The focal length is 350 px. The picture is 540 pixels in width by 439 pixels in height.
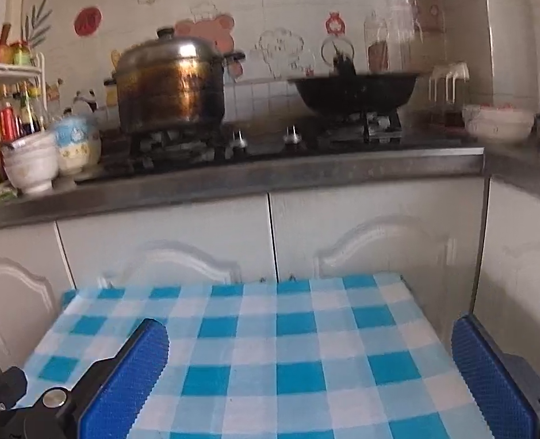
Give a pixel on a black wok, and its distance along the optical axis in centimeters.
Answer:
[353, 91], 67.2 centimeters

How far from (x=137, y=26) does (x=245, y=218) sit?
799mm

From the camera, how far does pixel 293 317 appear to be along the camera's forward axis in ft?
1.67

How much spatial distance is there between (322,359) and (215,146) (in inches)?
20.12

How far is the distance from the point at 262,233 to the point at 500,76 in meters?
0.77

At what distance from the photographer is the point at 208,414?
34.0 centimetres

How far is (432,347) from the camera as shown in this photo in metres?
0.40

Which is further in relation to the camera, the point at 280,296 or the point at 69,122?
the point at 69,122

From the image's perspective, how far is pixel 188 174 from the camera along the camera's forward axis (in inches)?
21.33

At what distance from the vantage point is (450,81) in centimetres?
80.6

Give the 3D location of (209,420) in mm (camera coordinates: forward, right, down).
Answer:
(333, -70, 213)

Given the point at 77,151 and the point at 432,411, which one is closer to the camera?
the point at 432,411

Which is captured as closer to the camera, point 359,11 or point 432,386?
point 432,386

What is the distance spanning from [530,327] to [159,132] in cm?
79.8

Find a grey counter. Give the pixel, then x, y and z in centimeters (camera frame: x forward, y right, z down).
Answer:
(254, 180), at (54.8, -2.4, -6.0)

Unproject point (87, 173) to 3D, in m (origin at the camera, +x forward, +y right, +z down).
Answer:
(0.672, -0.386, -0.095)

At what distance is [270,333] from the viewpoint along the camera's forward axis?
0.47 metres

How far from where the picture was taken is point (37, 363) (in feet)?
1.36

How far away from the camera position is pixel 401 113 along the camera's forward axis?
102.2cm
